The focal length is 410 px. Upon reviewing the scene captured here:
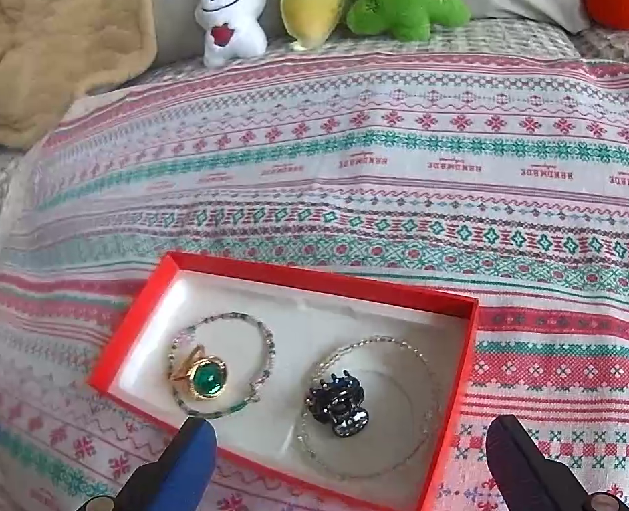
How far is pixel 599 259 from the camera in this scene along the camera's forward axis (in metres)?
0.209

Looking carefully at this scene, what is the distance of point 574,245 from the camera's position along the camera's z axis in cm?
22.7

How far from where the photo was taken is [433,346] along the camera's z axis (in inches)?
6.51

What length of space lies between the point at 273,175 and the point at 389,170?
0.100 m

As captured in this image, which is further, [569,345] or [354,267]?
[354,267]

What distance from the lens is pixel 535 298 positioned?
0.654ft

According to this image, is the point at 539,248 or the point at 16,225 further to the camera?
the point at 16,225

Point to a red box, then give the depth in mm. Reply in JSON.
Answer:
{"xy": [444, 431], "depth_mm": 126}

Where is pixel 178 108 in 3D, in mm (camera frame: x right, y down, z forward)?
(-162, -178, 449)

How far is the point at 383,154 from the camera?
313 millimetres

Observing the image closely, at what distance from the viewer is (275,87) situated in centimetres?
40.7

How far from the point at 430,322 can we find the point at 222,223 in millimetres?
187

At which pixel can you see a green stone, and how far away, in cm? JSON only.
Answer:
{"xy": [203, 377], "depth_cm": 18.0}

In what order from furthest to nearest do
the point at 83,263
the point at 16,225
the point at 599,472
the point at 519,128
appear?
the point at 16,225 → the point at 83,263 → the point at 519,128 → the point at 599,472

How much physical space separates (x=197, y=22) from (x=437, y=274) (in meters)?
0.595

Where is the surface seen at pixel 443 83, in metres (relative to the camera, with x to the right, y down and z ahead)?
(0.112, -0.160, 0.339)

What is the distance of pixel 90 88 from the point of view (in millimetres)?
586

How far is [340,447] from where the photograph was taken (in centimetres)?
15.3

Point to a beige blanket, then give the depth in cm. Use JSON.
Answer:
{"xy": [57, 37], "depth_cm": 69.0}

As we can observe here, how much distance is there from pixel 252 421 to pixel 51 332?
22.4 cm
